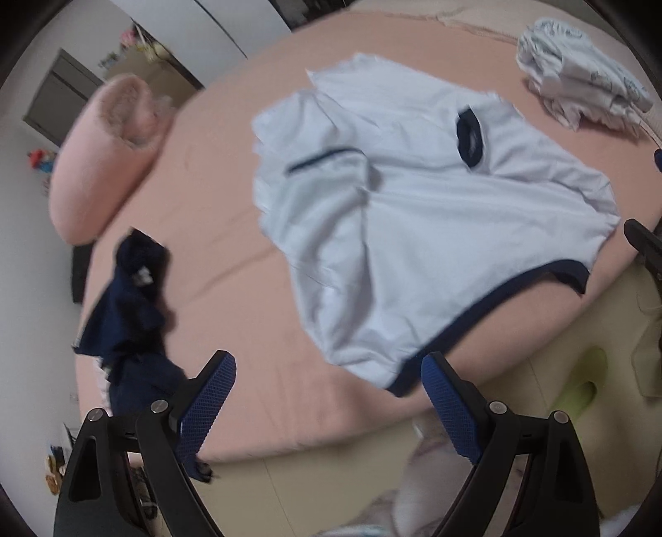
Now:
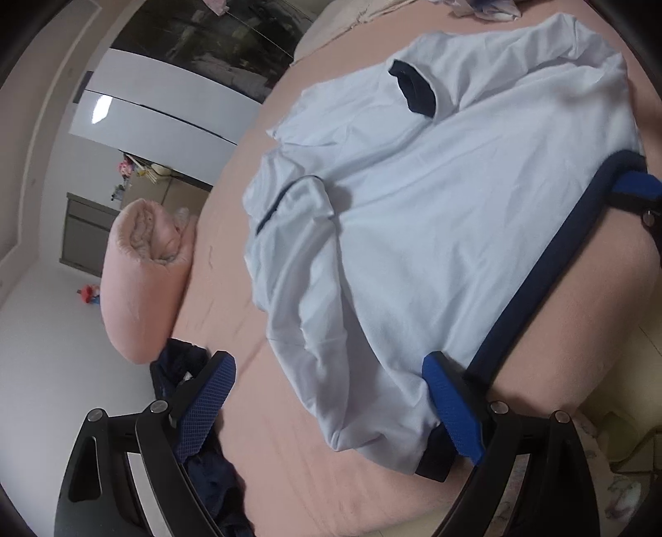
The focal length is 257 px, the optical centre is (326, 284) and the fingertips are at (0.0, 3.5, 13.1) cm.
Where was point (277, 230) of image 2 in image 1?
[318, 180]
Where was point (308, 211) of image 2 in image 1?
[351, 179]
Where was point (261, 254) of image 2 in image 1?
[292, 191]
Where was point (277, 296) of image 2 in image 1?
[304, 234]
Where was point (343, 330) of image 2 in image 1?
[359, 280]
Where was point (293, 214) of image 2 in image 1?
[337, 175]
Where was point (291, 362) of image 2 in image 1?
[306, 291]
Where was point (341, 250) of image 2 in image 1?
[365, 220]
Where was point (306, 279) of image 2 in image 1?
[329, 230]
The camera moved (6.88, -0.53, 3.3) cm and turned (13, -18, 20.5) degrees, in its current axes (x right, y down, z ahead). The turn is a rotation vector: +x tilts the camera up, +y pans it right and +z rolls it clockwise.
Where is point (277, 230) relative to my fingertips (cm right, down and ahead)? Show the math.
Same point in image 1: (318, 180)
Lens distortion: small
Without the rotation = (318, 180) rotated by (-13, 18, -20.5) degrees = (372, 236)
Shift in x = 372 − 277 = 95 px
Pixels from centre = 372 − 326 = 46 px
Depth = (focal length × move right − pixels from centre × move ahead) ÷ shift = (257 × 6.88 − 46 × 3.3) ÷ 95 = (1768.16 − 151.8) ÷ 95 = 1616.36 ÷ 95 = 17.0 cm
Right of the camera ≈ -3.4 cm
Down from the camera ≈ -3.7 cm
From the fingertips = (right, down, depth) − fingertips = (-3.4, -3.7, 17.0) − (0.0, 3.5, 13.1) = (-3.4, -7.2, 3.9) cm
Between the fingers? no
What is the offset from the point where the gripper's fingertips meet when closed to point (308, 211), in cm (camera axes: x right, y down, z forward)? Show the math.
Same point in image 1: (351, 179)
Lens distortion: small
Without the rotation = (351, 179) rotated by (-13, 18, -20.5) degrees = (402, 221)
Shift in x = 402 − 308 = 94 px
Pixels from centre = 402 − 326 = 76 px
Depth = (focal length × move right − pixels from centre × move ahead) ÷ shift = (257 × 6.88 − 76 × 3.3) ÷ 94 = (1768.16 − 250.8) ÷ 94 = 1517.36 ÷ 94 = 16.1 cm
Right of the camera ≈ -1.2 cm
Down from the camera ≈ -4.8 cm
From the fingertips = (right, down, depth) − fingertips = (-1.2, -4.8, 16.1) − (0.0, 3.5, 13.1) = (-1.2, -8.3, 3.0) cm
Between the fingers? no
